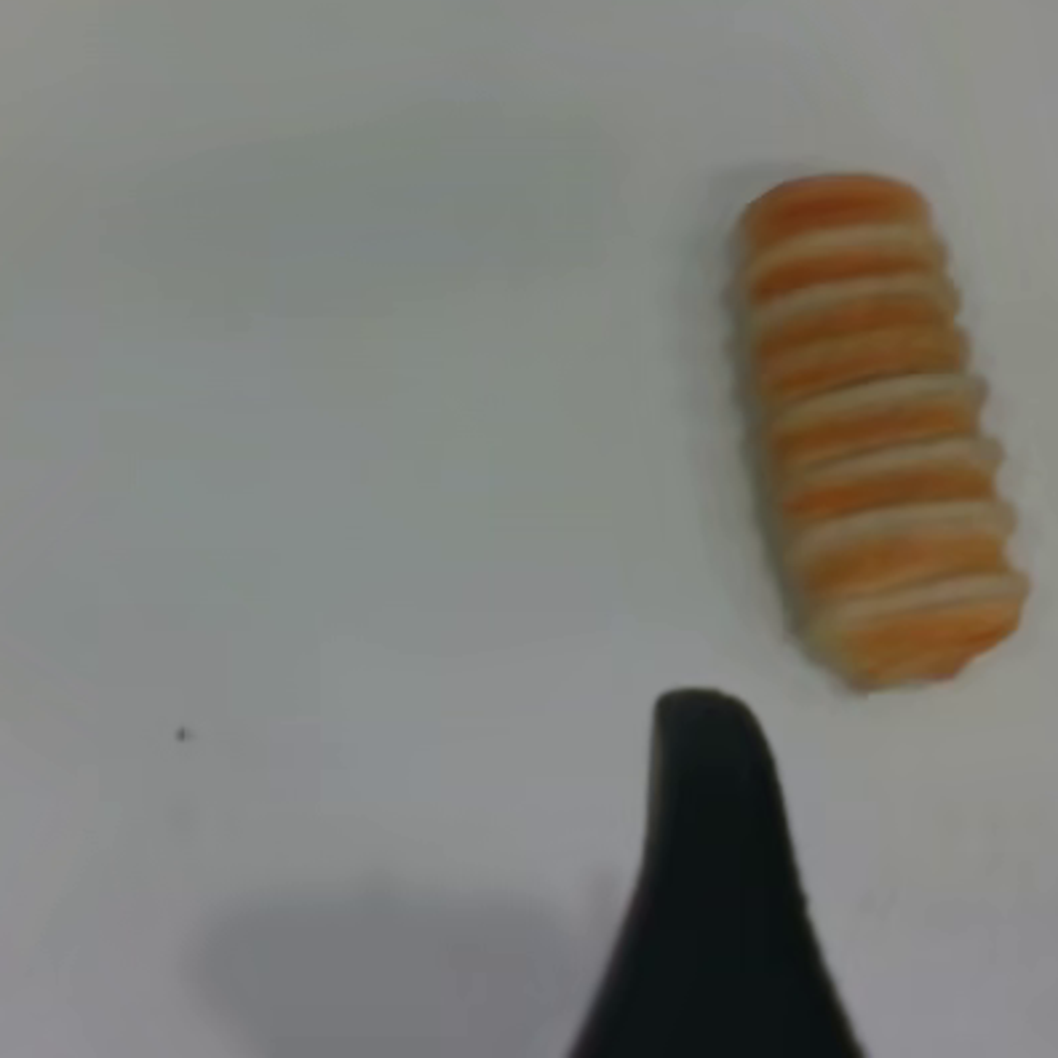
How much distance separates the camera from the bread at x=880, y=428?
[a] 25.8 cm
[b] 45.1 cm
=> b
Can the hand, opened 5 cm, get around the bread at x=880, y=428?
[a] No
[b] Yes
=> a
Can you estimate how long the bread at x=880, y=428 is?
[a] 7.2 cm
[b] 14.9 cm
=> b
